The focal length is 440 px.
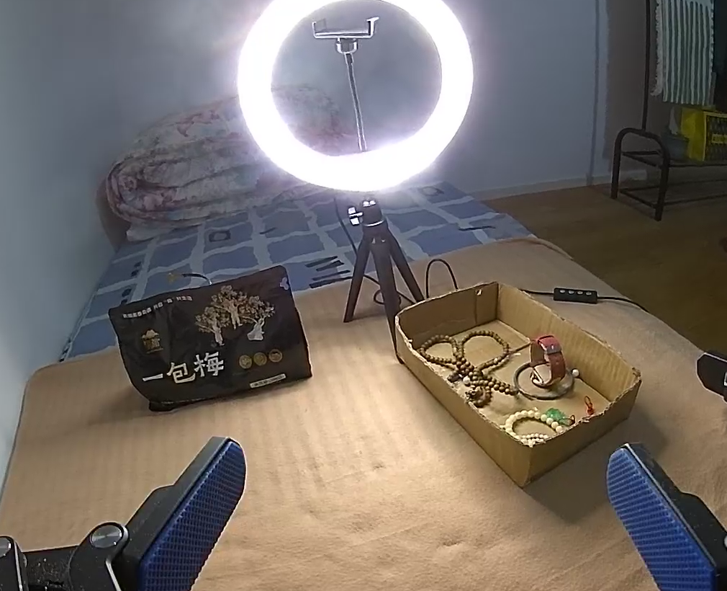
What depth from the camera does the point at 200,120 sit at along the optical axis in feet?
3.63

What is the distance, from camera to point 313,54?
1.39 m

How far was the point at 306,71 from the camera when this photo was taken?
1419mm

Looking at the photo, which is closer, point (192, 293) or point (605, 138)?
point (192, 293)

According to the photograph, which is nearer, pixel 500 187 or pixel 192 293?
pixel 192 293

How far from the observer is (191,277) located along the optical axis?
0.90 meters

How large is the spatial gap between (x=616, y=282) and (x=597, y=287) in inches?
29.15

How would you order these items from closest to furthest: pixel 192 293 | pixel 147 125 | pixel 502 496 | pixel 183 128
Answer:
pixel 502 496 < pixel 192 293 < pixel 183 128 < pixel 147 125

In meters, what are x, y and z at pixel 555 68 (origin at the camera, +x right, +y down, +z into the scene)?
(0.877, -1.103, 1.779)

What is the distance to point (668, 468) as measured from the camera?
34.2 cm

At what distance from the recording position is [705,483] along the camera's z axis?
31.1cm

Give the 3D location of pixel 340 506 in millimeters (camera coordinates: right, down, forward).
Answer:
(-26, 196, 383)

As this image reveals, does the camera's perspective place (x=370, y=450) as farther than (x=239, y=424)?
No

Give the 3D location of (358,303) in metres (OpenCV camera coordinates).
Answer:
(-0.009, 0.012, 0.702)

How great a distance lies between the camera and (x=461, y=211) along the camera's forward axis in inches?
41.23

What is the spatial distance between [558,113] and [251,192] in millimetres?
1545

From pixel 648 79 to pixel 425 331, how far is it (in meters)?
1.79

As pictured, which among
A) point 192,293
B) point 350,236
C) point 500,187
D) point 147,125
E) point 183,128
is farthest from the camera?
point 500,187

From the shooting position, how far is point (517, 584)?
28.5 centimetres

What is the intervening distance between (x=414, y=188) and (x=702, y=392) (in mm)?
985

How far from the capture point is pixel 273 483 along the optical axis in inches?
16.43

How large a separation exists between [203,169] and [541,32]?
1.60 meters

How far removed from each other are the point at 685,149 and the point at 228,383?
2.26m
